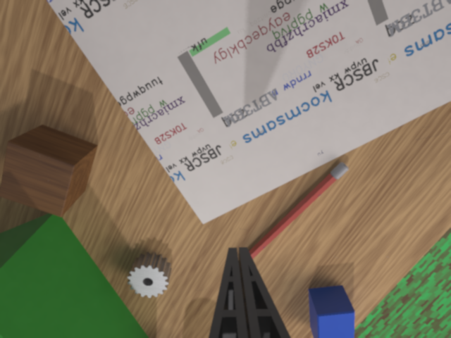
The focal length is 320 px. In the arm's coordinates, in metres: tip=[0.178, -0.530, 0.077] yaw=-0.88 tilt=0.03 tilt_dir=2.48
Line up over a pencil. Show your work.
Pencil: pixel (299, 208)
Where the gripper would land: (233, 192)
Gap right in the picture ~ 0.046 m
Gap up in the picture ~ -0.008 m
Picture right, in the arm's axes = (cos(yaw), sin(yaw)) = (cos(-0.88), sin(-0.88)) = (0.637, -0.771)
Picture up, in the arm's axes = (-sin(yaw), cos(yaw)) = (0.771, 0.637)
Move = gap right * picture right + gap up * picture up = 0.046 * (0.637, -0.771) + (-0.008) * (0.771, 0.637) = (0.023, -0.041) m
New position = tip + move = (0.178, -0.530) + (0.023, -0.041) = (0.201, -0.571) m
Length of the move = sqrt(0.023**2 + (-0.041)**2) = 0.047 m
Lined up to begin with (within 0.02 m)? 0.047 >= 0.02, so no
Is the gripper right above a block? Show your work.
Block: pixel (46, 169)
Where the gripper would land: (233, 192)
Gap right in the picture ~ -0.105 m
Gap up in the picture ~ 0.033 m
Picture right, in the arm's axes = (cos(yaw), sin(yaw)) = (cos(-0.88), sin(-0.88)) = (0.637, -0.771)
Picture up, in the arm's axes = (-sin(yaw), cos(yaw)) = (0.771, 0.637)
Move = gap right * picture right + gap up * picture up = -0.105 * (0.637, -0.771) + 0.033 * (0.771, 0.637) = (-0.041, 0.102) m
New position = tip + move = (0.178, -0.530) + (-0.041, 0.102) = (0.137, -0.428) m
Length of the move = sqrt((-0.041)**2 + 0.102**2) = 0.110 m
Lined up (within 0.02 m)? 0.110 >= 0.02, so no
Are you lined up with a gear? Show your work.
Gear: pixel (149, 274)
Where the gripper would land: (233, 192)
Gap right in the picture ~ -0.060 m
Gap up in the picture ~ -0.058 m
Picture right, in the arm's axes = (cos(yaw), sin(yaw)) = (cos(-0.88), sin(-0.88)) = (0.637, -0.771)
Picture up, in the arm's axes = (-sin(yaw), cos(yaw)) = (0.771, 0.637)
Move = gap right * picture right + gap up * picture up = -0.060 * (0.637, -0.771) + (-0.058) * (0.771, 0.637) = (-0.083, 0.009) m
New position = tip + move = (0.178, -0.530) + (-0.083, 0.009) = (0.095, -0.521) m
Length of the move = sqrt((-0.083)**2 + 0.009**2) = 0.083 m
Lined up (within 0.02 m)? 0.083 >= 0.02, so no
